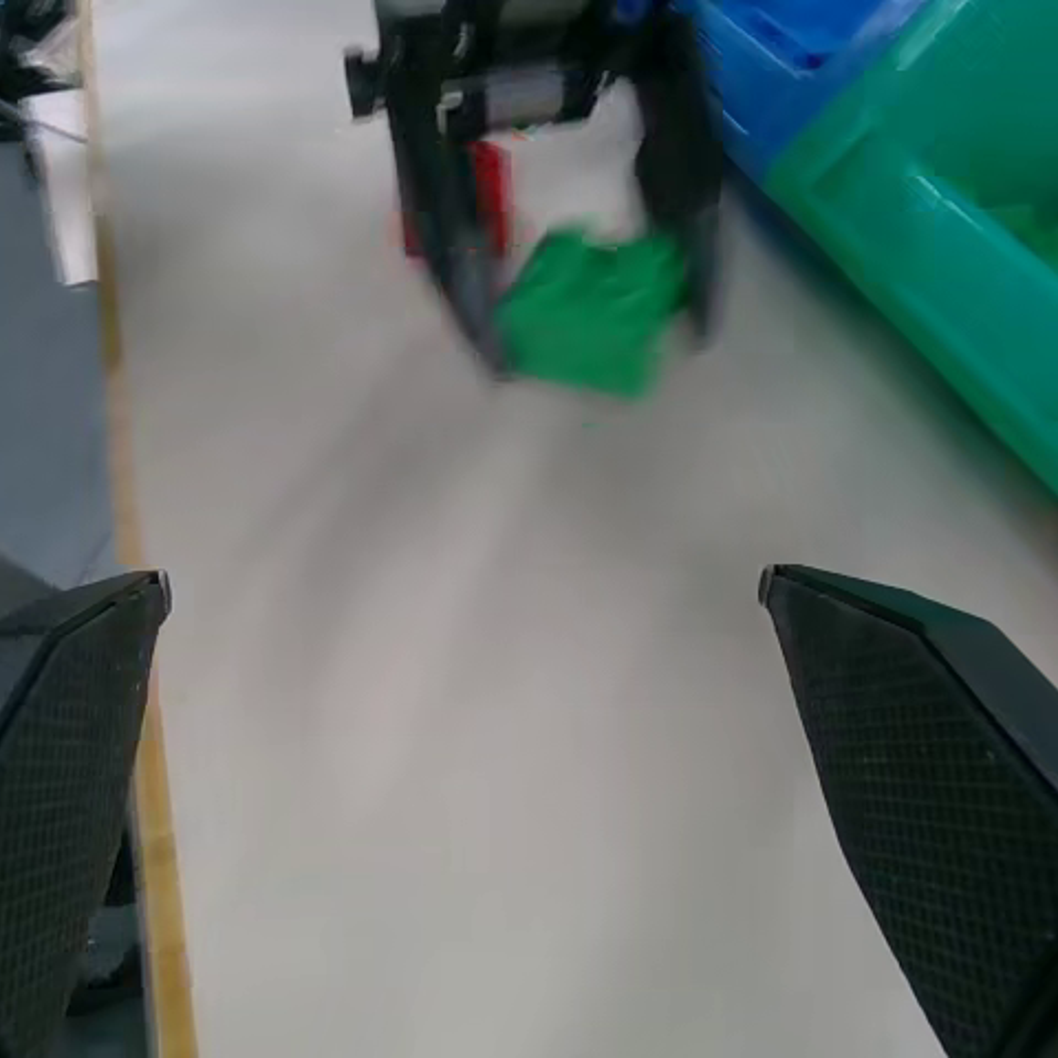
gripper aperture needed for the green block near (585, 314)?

3.6 cm wide.

